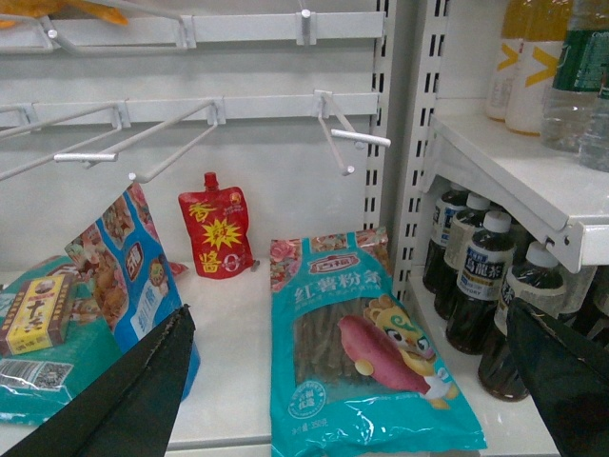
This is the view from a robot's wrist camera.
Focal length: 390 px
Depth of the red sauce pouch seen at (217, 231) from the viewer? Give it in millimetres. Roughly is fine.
602 mm
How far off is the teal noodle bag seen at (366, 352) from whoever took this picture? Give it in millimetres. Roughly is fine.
424 mm
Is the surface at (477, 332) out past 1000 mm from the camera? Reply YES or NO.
NO
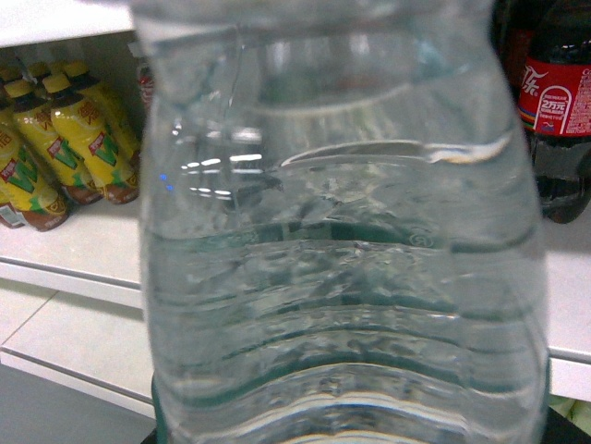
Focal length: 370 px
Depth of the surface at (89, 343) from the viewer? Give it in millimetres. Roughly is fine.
730 mm
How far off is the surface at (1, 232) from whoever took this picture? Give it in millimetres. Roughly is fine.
622 mm
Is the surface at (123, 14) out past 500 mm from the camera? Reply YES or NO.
NO
